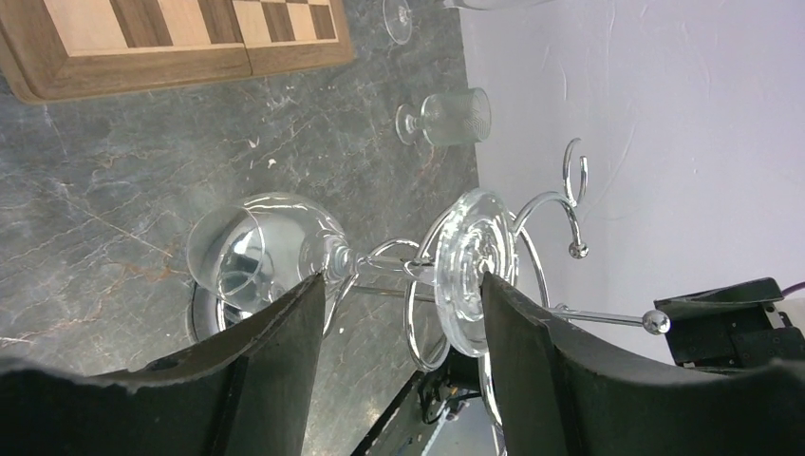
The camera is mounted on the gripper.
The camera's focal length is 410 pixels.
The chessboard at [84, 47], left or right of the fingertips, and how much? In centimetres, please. 18 centimetres to the left.
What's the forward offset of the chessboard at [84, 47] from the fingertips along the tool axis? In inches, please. 6 inches.
